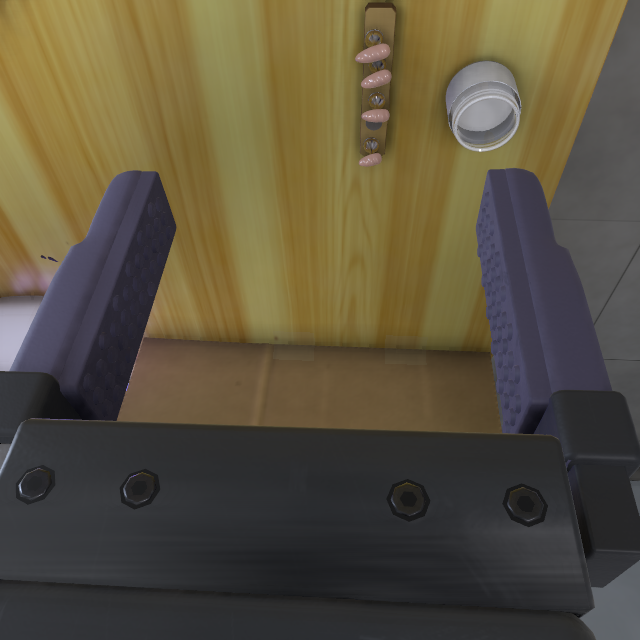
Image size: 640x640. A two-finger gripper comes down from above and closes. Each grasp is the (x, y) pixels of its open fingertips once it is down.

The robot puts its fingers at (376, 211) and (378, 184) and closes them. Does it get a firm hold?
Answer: No

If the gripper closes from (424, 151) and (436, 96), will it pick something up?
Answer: No

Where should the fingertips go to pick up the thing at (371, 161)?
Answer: [[367, 167], [373, 115]]

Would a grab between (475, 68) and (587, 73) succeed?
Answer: No

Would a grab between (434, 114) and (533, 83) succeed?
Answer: Yes

